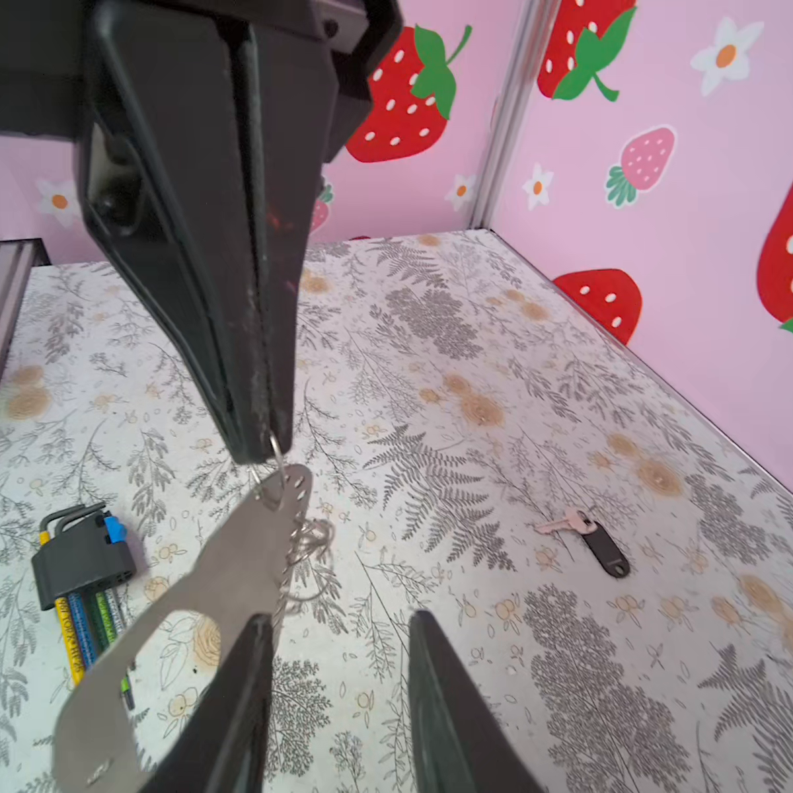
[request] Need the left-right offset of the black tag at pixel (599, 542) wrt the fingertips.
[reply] right: 8.6 in
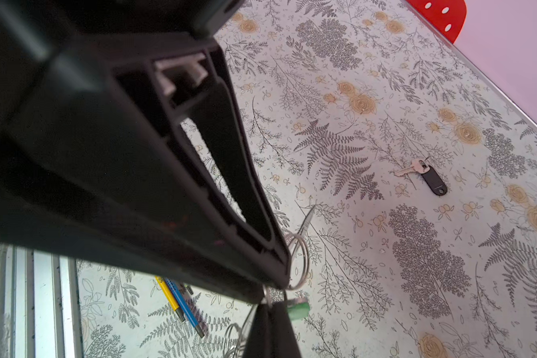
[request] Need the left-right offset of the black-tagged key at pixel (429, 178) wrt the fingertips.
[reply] right: 9.3 in
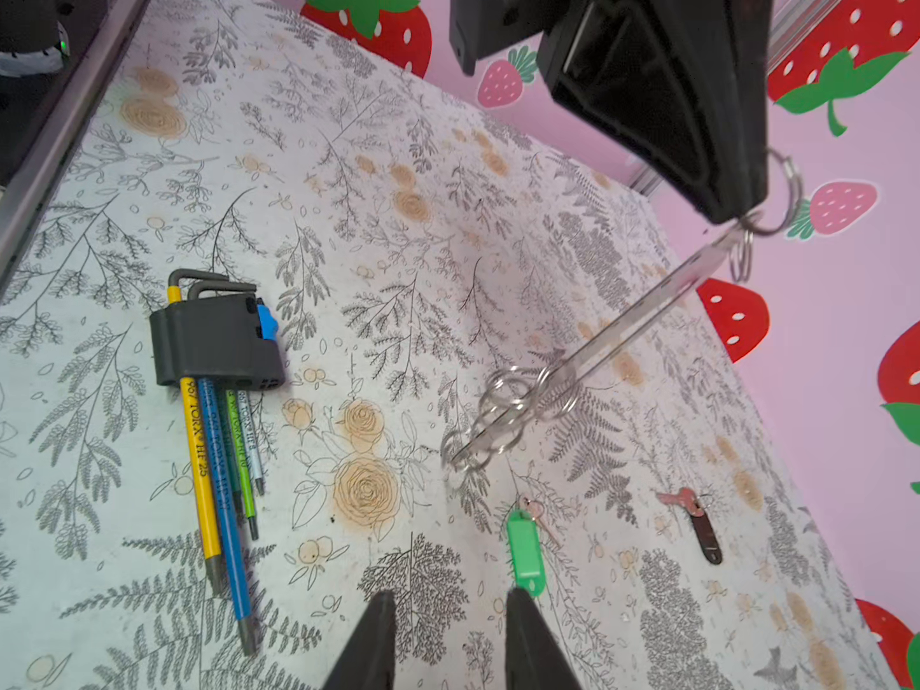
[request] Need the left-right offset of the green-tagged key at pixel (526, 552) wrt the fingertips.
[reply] right: 2.0 in
